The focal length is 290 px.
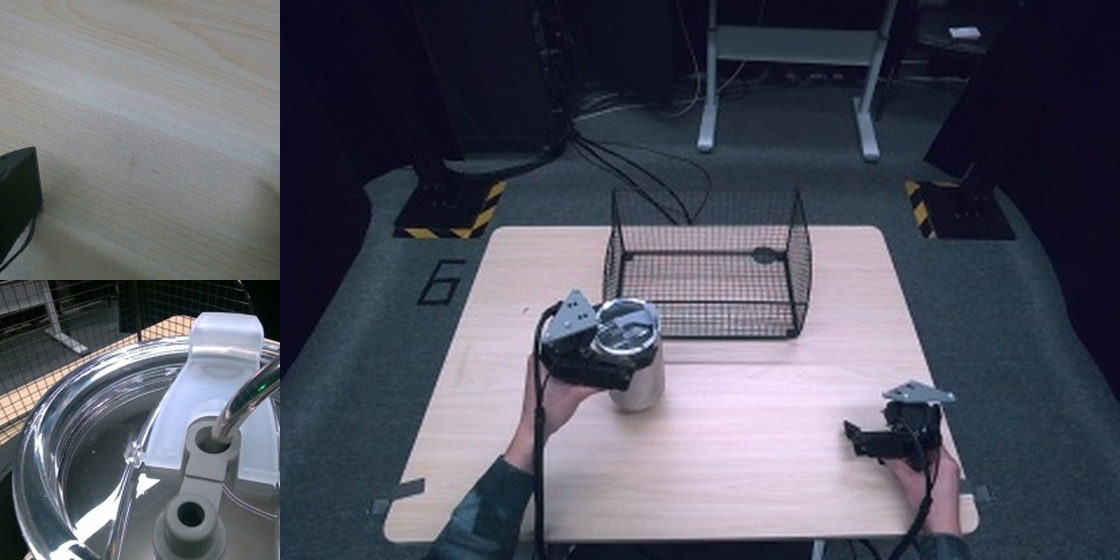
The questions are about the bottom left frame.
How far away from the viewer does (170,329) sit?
636 millimetres

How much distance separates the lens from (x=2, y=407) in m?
0.433

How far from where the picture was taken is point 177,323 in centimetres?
63.4

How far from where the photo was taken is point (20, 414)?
41.6 cm
